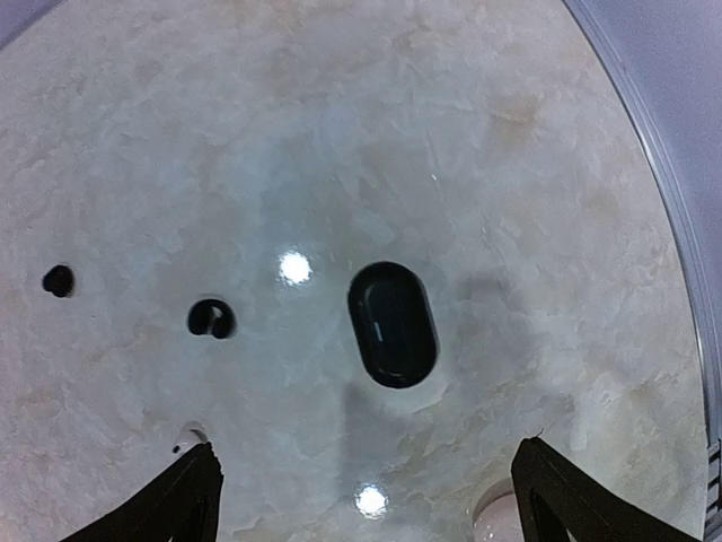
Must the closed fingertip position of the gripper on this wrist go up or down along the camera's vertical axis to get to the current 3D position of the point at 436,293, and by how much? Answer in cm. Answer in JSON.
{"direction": "up", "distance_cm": 4.0}

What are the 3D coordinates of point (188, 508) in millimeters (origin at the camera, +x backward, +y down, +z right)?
(-73, 57, -41)

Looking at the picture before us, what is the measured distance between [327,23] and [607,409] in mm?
319

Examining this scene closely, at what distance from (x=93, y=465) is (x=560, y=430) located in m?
0.33

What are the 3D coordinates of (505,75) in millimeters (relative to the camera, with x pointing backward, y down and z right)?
(-221, -128, 95)

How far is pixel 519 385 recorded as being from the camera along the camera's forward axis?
20.7 cm

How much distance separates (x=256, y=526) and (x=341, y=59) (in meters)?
0.31

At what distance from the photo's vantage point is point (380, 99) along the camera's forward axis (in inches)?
8.74

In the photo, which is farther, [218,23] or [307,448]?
[218,23]

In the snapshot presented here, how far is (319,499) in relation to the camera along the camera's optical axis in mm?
207

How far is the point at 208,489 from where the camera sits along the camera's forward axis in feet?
0.28

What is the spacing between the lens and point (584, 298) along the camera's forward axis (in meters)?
0.21

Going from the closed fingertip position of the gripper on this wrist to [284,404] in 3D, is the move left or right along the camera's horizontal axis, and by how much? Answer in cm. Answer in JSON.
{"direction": "left", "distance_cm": 4.6}

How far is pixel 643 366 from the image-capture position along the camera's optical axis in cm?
20.4

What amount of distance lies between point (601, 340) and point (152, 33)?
1.290 ft

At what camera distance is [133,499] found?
61 millimetres

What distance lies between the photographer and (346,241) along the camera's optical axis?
0.22 meters

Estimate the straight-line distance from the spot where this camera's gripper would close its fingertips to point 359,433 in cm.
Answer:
12.4

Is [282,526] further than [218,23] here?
No

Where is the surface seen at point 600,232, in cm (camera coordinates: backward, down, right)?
(-21.1, -2.4, 15.1)

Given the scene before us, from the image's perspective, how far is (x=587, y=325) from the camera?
20.8 centimetres

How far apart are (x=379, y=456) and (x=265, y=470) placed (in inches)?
2.79

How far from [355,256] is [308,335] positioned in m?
0.05

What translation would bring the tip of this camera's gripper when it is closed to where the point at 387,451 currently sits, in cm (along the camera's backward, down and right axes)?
(-11.5, 5.3, 1.3)
